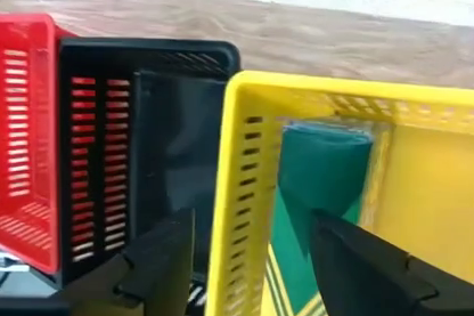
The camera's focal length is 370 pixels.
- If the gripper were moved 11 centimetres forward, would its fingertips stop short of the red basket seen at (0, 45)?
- Yes.
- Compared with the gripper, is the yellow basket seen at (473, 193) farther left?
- No.
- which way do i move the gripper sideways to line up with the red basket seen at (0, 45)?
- Left.
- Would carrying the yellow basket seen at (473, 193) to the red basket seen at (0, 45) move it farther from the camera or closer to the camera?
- Farther.
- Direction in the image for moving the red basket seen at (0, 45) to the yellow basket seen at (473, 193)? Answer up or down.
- Down.
